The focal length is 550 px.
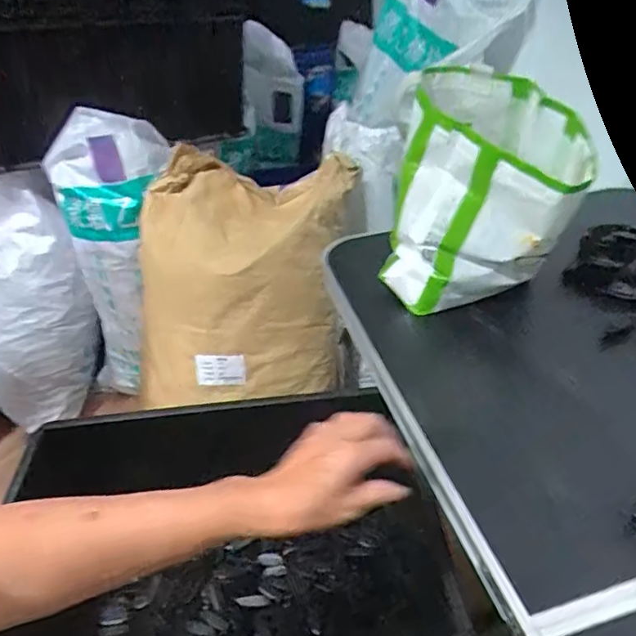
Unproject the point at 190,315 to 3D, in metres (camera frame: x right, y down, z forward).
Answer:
(-0.231, -0.004, 0.992)

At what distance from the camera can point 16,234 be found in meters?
1.177

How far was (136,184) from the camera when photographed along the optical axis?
1.055 meters

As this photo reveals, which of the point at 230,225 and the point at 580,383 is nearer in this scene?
the point at 580,383

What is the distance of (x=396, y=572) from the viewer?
2.957ft

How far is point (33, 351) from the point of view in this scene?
4.050ft

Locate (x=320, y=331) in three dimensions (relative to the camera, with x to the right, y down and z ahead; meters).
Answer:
(0.004, 0.026, 1.047)

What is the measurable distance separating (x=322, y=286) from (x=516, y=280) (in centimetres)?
43.9

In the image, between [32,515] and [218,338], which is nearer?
[32,515]

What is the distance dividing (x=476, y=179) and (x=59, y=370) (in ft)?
3.511

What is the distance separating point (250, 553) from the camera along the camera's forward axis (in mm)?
957

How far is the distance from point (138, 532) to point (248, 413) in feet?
1.790

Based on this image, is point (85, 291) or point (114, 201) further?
point (85, 291)

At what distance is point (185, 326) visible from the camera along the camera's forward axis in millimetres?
1014

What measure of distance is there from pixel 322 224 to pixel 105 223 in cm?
45.4

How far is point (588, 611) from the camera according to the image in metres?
0.399

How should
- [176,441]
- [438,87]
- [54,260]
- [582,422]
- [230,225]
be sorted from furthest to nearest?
[54,260] > [230,225] > [176,441] > [438,87] > [582,422]

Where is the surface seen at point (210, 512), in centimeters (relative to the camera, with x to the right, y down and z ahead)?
(-7.9, 14.2, 40.2)

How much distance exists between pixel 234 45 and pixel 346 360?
81.1cm

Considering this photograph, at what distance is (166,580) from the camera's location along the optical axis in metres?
0.935

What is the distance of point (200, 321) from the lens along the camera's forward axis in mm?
1002

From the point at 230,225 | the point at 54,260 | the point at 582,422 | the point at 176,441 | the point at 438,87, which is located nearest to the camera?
the point at 582,422

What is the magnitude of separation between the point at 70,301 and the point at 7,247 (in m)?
0.169
